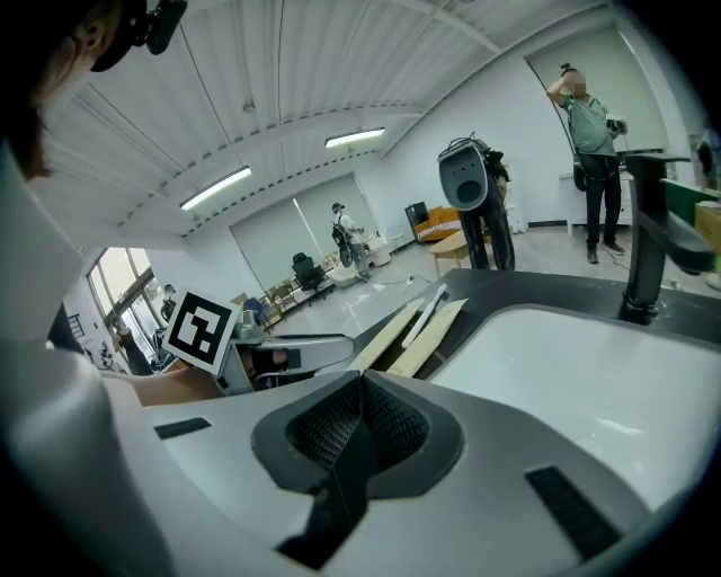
Is point (455, 179) less than 0.7 metres out from the lens?
=> No
Is point (282, 286) less than 7 metres out from the lens?
=> Yes
Is point (354, 282) less than 9 metres out from the lens?
=> Yes
Is point (375, 296) less than 3.8 metres out from the lens?
=> Yes
Is point (372, 330) less than 0.8 metres out from the lens?
=> Yes
Is point (399, 183) less than 7 metres out from the lens?
=> Yes
What distance is point (363, 311) from the camera at?
=> 2.40 metres
Estimate how far point (363, 311) lies from point (399, 183) in the physical scene.
=> 3.79 metres
